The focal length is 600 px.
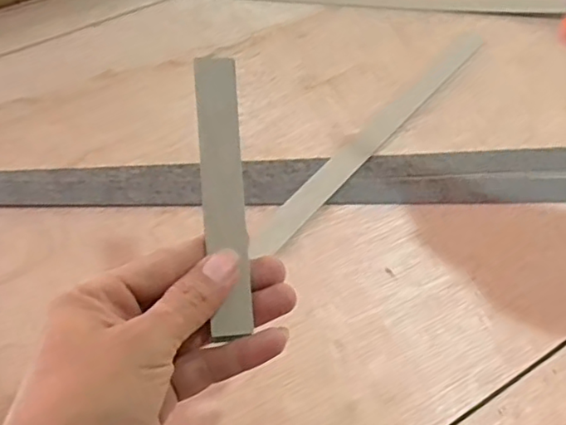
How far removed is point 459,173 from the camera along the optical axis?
43.3 centimetres

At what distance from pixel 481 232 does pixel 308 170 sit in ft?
0.412

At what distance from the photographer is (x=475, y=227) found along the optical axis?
407 mm

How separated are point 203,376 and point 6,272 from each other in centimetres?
17.2

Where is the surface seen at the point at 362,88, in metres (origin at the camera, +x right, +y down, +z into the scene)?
(0.064, -0.100, 0.482)

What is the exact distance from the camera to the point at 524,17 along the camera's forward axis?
0.522m

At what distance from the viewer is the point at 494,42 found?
0.510 metres

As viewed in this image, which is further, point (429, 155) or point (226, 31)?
point (226, 31)

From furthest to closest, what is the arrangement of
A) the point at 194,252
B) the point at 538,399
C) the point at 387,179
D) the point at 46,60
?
the point at 46,60
the point at 387,179
the point at 538,399
the point at 194,252

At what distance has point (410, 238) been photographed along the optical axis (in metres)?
0.399

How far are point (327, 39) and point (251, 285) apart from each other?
0.977 ft

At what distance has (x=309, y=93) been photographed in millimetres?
478

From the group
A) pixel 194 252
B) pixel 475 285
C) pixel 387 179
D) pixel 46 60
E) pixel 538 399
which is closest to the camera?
pixel 194 252

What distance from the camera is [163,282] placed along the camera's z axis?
27.1 cm

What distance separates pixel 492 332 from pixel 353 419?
0.104m

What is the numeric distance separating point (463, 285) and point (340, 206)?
0.313 feet

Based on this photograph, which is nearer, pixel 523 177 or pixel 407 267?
pixel 407 267

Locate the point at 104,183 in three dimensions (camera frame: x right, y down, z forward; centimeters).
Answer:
(-12.3, -2.0, 41.1)

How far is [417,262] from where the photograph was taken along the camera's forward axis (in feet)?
1.279

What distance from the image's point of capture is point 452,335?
0.363m

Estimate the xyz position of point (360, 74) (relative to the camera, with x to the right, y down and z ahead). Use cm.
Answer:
(6.4, -11.3, 49.2)

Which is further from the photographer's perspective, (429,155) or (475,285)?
(429,155)

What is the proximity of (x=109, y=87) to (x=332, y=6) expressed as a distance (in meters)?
0.213
